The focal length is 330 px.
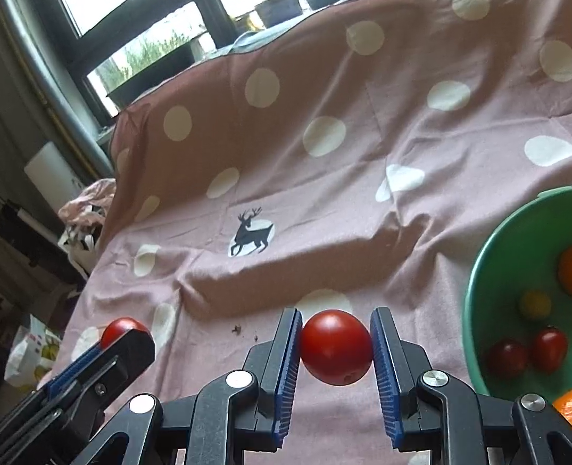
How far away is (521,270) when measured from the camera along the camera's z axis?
187mm

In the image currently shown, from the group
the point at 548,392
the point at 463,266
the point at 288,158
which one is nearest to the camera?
the point at 548,392

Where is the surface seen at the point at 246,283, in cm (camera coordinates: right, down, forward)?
(-4.1, 5.2, 33.3)

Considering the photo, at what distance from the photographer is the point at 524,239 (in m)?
0.179

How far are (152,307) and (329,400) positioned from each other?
248mm

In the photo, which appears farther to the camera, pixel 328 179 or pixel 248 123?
pixel 248 123

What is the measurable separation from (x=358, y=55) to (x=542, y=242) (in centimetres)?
41.6

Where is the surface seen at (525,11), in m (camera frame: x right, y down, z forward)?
(0.362, -0.360, 0.327)

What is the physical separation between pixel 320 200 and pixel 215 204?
0.195 meters

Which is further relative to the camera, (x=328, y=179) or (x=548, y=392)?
(x=328, y=179)

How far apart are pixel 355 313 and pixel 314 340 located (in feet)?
0.587

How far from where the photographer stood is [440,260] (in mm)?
234

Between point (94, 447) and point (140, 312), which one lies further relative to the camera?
point (140, 312)

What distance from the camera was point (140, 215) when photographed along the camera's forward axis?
63.5 centimetres

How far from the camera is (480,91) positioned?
38.1 centimetres

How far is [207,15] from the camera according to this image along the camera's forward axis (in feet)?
3.144

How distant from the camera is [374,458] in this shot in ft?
0.572

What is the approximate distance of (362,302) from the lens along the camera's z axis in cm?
27.9

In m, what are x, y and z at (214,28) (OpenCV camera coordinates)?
(-0.284, -0.719, 0.995)

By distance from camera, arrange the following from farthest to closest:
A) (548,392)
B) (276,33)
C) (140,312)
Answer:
(276,33) → (140,312) → (548,392)

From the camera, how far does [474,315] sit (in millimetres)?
152

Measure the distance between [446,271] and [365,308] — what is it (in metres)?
0.080

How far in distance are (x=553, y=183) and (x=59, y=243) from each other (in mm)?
987
